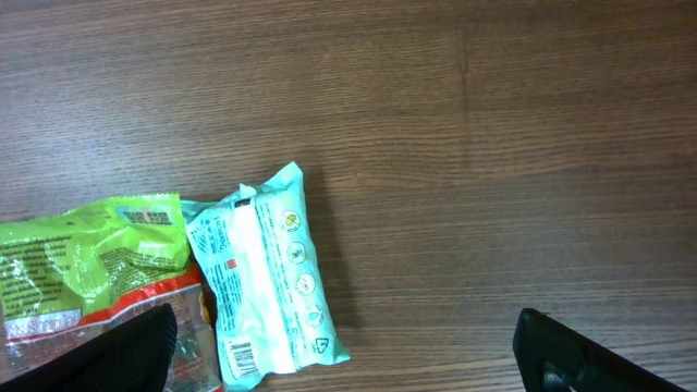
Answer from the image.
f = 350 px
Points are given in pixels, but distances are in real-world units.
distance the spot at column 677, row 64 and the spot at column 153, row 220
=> 35.2 cm.
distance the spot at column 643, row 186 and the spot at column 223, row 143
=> 27.9 cm.
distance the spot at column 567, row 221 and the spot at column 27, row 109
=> 37.4 cm.
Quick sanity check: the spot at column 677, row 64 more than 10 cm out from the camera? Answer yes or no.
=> Yes.
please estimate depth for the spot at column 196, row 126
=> 23.8 cm.
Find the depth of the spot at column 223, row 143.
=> 23.7 cm.
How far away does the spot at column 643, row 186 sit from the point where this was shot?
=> 22.9 cm.
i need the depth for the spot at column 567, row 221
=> 23.0 cm.
